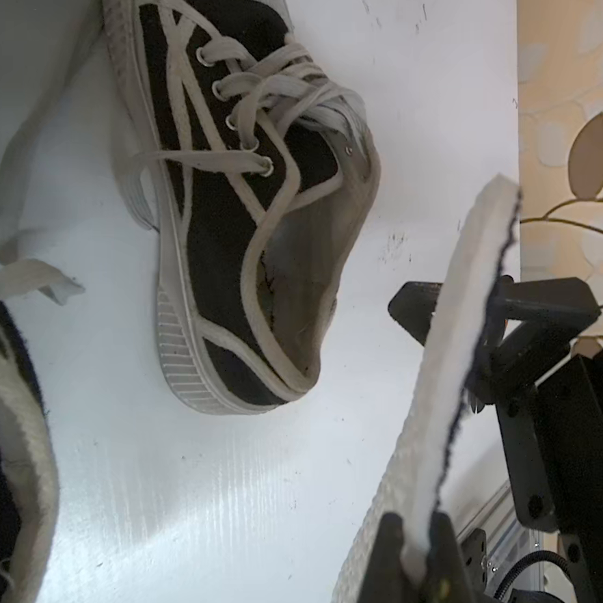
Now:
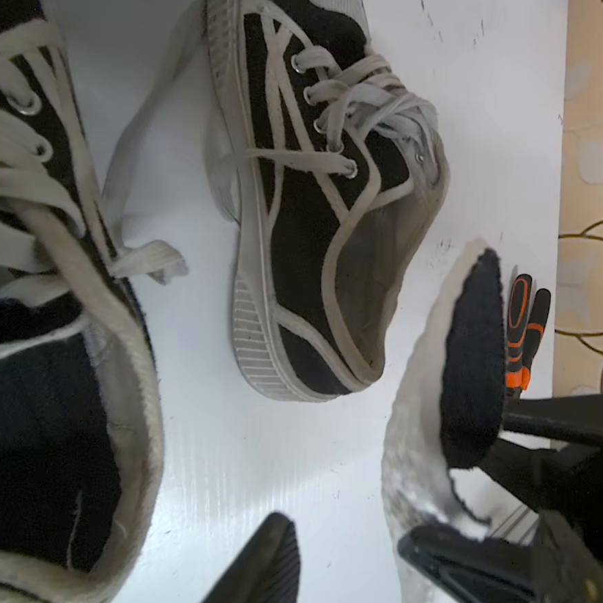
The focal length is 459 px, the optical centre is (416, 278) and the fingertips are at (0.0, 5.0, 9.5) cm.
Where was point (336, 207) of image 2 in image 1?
[252, 208]
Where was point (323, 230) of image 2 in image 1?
[238, 234]
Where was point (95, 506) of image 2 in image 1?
out of view
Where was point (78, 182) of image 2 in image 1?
out of view
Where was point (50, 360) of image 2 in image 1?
out of view
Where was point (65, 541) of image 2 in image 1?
out of view
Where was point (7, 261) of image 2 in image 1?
out of view
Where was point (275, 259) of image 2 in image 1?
[192, 267]
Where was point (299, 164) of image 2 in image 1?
[207, 165]
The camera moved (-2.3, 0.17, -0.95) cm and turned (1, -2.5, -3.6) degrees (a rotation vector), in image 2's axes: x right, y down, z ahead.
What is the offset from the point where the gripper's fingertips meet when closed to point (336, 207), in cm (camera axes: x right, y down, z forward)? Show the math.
Same point in image 1: (252, 208)
Lens distortion: small
With the camera's turn undone = (252, 208) rotated by (-1, 2.5, 3.6) degrees = (279, 208)
Disparity in x = 279 − 336 = -57 px
Pixels from centre = 279 − 416 = -137 px
Depth = (focal length × move right − pixels from centre × move ahead) ÷ disparity = (459 × (-2.3) − (-137) × (-0.95)) ÷ (-57) = (-1055.7 − 130.15) ÷ (-57) = -1185.85 ÷ (-57) = 20.8 cm
Right of the camera ≈ -3.6 cm
Down from the camera ≈ -3.0 cm
From the fingertips = (right, down, depth) − fingertips = (-3.6, -3.0, 20.8) − (0.0, 5.0, 9.5) = (-3.6, -8.0, 11.3) cm
Between the fingers? no
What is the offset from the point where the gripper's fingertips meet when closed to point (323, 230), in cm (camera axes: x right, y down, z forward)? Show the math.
Same point in image 1: (238, 234)
Lens distortion: small
With the camera's turn undone = (238, 234) rotated by (-1, 2.5, 3.6) degrees = (264, 232)
Disparity in x = 264 − 323 = -59 px
Pixels from centre = 264 − 416 = -152 px
Depth = (focal length × move right − pixels from centre × move ahead) ÷ disparity = (459 × (-2.3) − (-152) × (-0.95)) ÷ (-59) = (-1055.7 − 144.4) ÷ (-59) = -1200.1 ÷ (-59) = 20.3 cm
Right of the camera = (x − centre x) × depth ÷ focal length = (323 − 416) × 20.3 ÷ 459 = -4.1 cm
Down from the camera = (y − centre y) × depth ÷ focal length = (230 − 278) × 20.3 ÷ 459 = -2.1 cm
From the fingertips = (right, down, depth) − fingertips = (-4.1, -2.1, 20.3) − (0.0, 5.0, 9.5) = (-4.1, -7.1, 10.8) cm
Between the fingers? no
